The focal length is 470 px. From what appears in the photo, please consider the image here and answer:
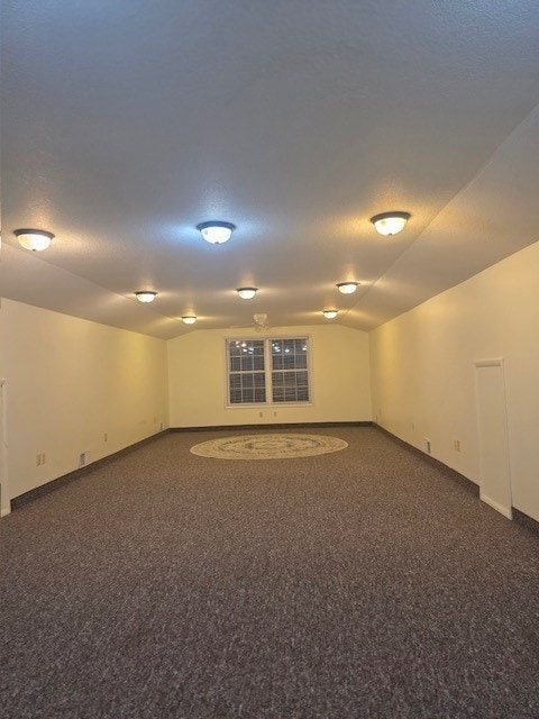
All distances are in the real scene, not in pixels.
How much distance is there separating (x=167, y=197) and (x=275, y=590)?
8.32ft

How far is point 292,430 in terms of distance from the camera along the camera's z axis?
425 inches

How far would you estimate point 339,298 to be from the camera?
7332 mm

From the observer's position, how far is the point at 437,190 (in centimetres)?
292

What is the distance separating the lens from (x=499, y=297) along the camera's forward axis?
4.29 meters

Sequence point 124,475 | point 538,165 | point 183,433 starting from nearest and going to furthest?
point 538,165
point 124,475
point 183,433

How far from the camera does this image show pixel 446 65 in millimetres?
1750

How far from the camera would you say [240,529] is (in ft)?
13.5

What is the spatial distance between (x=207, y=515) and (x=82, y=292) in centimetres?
295

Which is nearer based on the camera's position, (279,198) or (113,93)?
(113,93)

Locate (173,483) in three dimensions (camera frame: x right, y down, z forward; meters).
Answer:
(-1.23, 1.59, 6.06)

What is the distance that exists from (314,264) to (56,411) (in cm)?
373

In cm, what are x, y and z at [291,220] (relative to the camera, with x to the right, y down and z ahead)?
(16, -102, 347)

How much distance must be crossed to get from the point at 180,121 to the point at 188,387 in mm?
9592

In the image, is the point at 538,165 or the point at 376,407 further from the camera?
the point at 376,407

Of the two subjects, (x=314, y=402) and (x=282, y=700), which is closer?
(x=282, y=700)

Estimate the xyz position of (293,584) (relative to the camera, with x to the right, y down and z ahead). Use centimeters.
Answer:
(15, 144, 302)

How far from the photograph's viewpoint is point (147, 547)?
12.4 feet

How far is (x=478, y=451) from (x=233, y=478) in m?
3.02

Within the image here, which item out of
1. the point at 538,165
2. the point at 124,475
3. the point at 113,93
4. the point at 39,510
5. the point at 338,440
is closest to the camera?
the point at 113,93

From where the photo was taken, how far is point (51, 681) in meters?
2.12

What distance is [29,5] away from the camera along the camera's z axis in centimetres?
141

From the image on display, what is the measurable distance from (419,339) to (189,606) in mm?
5250
